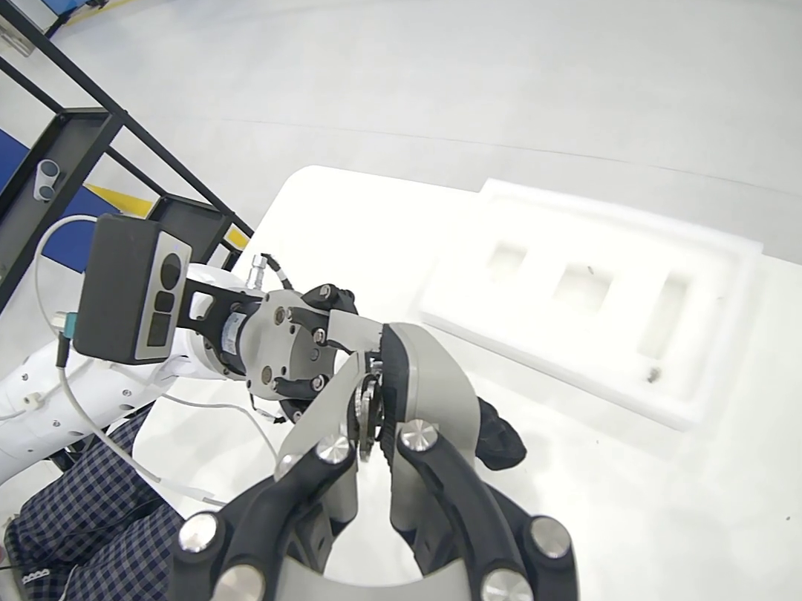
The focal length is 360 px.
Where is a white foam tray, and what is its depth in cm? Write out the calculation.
Location: (457, 299)
Opposite edges: (456, 227), (728, 341)
Span in the image = √((728 − 456)² + (341 − 227)²) = 295 px
Actual span ≈ 33.2 cm
Depth = focal length × actual span / span in the image = 360 × 33.2 / 295 = 40.5 cm
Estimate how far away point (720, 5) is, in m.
1.156
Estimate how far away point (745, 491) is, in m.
0.310
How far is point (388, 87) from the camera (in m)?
1.555
